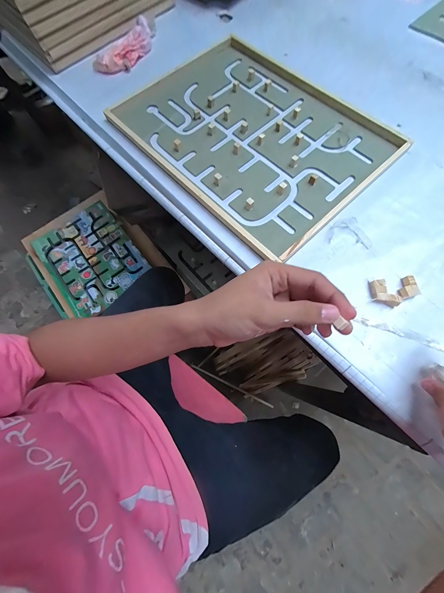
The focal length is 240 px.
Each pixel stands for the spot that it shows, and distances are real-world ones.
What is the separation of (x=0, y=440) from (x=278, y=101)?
0.590 m

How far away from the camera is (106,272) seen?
0.882 metres

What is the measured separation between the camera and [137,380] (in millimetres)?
453

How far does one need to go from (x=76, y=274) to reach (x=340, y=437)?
3.792 feet

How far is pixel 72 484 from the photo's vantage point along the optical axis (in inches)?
8.89

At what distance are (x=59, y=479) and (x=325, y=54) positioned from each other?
2.419ft

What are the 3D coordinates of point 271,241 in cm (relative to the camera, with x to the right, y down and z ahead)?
(6.9, -7.7, 33.7)

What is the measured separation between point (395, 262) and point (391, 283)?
0.032 m

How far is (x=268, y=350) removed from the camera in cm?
85.5

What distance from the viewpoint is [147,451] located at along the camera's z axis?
0.360 m

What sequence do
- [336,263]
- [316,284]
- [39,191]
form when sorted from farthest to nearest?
[39,191]
[336,263]
[316,284]

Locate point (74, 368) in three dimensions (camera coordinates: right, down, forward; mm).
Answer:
(-172, 84, 281)

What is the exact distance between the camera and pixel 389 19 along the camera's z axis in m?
0.488

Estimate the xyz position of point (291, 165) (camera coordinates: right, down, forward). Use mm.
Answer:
(107, -202, 372)

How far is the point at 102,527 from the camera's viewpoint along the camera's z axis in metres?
0.227

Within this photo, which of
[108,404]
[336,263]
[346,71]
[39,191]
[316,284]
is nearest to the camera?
[316,284]

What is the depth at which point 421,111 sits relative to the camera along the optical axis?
407 millimetres

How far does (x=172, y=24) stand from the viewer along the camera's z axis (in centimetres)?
51.2

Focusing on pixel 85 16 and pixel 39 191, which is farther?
pixel 39 191

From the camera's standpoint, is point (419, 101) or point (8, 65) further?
point (8, 65)

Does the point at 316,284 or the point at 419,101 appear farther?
the point at 419,101

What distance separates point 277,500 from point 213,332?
0.406 meters

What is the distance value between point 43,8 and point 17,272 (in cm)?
112.9
